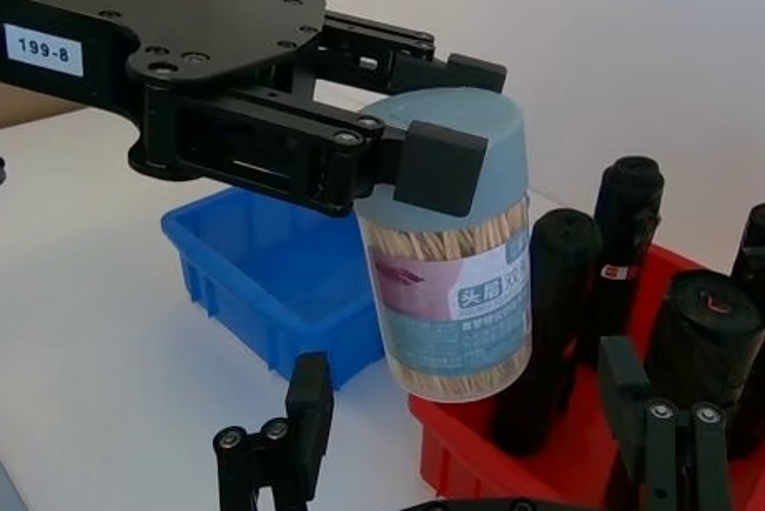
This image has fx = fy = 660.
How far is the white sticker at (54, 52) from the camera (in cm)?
17.4
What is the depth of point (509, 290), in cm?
18.1
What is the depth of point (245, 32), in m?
0.168
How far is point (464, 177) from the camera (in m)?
0.147
